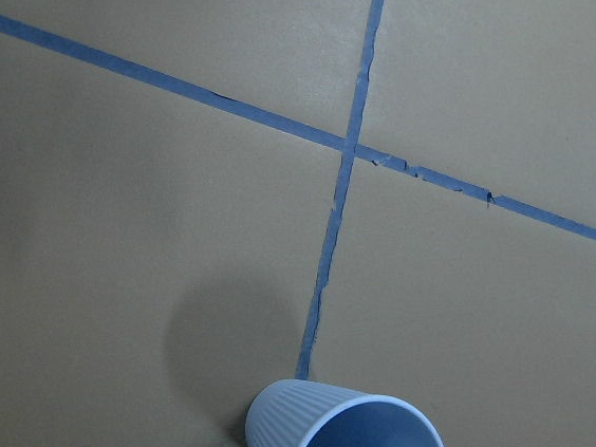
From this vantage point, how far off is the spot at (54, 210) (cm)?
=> about 27.7 cm
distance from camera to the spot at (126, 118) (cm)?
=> about 29.6 cm
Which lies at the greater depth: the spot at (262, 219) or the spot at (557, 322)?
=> the spot at (557, 322)
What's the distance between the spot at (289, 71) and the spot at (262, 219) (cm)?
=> about 10.5 cm
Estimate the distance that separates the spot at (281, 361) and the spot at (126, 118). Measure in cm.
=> about 18.1 cm
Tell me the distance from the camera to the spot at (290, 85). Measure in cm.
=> about 33.9 cm
